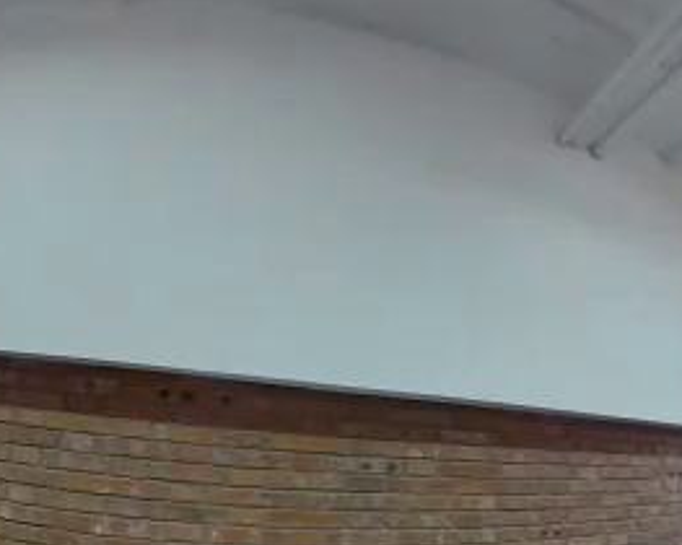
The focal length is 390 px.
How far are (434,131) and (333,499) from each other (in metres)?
1.47

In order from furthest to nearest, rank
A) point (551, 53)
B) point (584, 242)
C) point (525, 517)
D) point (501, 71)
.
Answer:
point (501, 71) → point (551, 53) → point (584, 242) → point (525, 517)

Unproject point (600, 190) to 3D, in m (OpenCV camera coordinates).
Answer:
(1.219, -0.483, 1.718)

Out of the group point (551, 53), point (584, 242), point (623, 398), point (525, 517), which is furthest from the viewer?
point (551, 53)

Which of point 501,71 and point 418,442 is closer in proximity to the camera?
point 418,442

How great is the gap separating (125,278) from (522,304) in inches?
51.48

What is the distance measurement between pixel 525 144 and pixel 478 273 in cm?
80.0

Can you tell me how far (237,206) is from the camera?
136.5 centimetres

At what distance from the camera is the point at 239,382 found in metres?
1.24

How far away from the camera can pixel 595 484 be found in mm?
1165

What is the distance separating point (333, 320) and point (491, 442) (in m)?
0.70

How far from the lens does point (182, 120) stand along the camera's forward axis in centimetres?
151.3

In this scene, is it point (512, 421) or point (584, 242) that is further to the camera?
point (584, 242)

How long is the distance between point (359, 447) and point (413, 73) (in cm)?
162.5

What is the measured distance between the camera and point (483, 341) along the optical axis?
1247 millimetres

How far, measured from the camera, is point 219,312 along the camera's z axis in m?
1.19

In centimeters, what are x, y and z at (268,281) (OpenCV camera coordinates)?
(-21.9, 2.4, 125.2)

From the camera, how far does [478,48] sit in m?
1.90

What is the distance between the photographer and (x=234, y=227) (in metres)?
1.33

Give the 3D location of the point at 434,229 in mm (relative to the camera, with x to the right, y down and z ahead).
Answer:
(325, -162, 1427)

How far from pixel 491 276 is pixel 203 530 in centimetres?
127.4

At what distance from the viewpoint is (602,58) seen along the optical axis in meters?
1.74

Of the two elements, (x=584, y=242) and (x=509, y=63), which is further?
(x=509, y=63)
